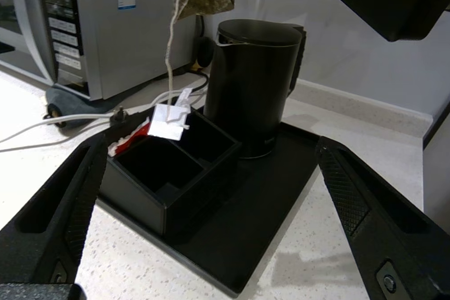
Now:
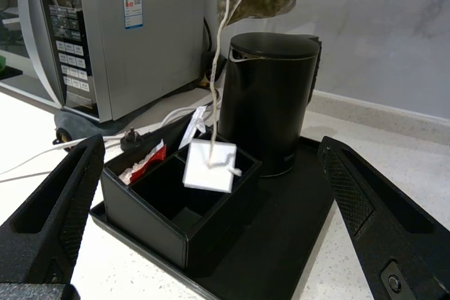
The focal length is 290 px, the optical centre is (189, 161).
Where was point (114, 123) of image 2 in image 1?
[104, 102]
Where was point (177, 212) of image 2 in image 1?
[160, 186]
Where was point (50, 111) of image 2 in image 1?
[41, 88]
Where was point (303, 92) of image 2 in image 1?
[285, 78]
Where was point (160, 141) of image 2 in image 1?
[146, 119]
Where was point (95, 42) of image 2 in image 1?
[88, 21]
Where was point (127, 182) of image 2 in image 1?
[112, 154]
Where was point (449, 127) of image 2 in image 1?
[423, 120]
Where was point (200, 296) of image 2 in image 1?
[176, 261]
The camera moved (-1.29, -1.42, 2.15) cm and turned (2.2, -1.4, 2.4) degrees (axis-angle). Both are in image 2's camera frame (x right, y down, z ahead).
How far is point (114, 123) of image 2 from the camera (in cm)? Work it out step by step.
Same point in image 1: (104, 102)
Lens distortion: small
Corrected for the turn = (104, 102) rotated by (-2.2, 1.4, -2.4) degrees = (110, 117)
Disparity in y = 117 - 123 = -6 px, too small to triangulate
Estimated depth ~ 55.8 cm
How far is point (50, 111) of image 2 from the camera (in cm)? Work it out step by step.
Same point in image 1: (41, 88)
Lens distortion: small
Corrected for the turn = (41, 88) rotated by (-2.2, 1.4, -2.4) degrees = (48, 106)
Disparity in y = 106 - 111 = -5 px, too small to triangulate
Estimated depth ~ 61.7 cm
